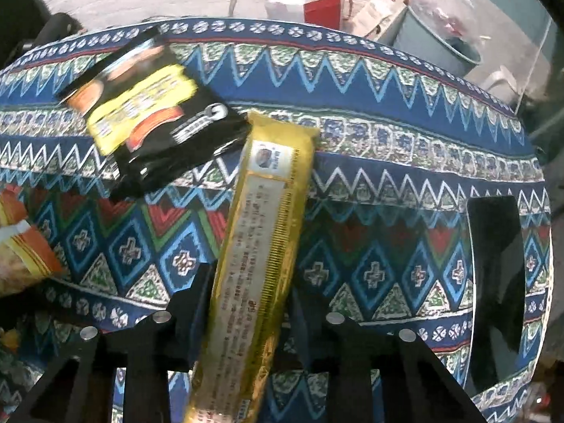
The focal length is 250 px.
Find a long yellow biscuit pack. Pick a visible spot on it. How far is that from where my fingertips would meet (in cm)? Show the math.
Where the fingertips would meet: pixel (250, 278), depth ≈ 12.9 cm
Long yellow biscuit pack: pixel (255, 271), depth ≈ 9.7 cm
Ahead = object depth − fingertip depth = 9.7 − 12.9 = -3.2 cm
Right of the fingertips ≈ 0.2 cm
Down from the fingertips ≈ -1.2 cm
Total distance = √(ahead² + right² + down²) = √((-3.2)² + 0.2² + (-1.2)²) = 3.4 cm
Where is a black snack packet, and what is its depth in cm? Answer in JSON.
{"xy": [155, 112], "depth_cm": 12.1}
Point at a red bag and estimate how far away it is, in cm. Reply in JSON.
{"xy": [321, 4], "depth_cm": 36.3}
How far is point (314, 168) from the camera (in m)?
0.141
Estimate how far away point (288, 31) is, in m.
0.144
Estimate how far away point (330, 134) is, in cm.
14.3
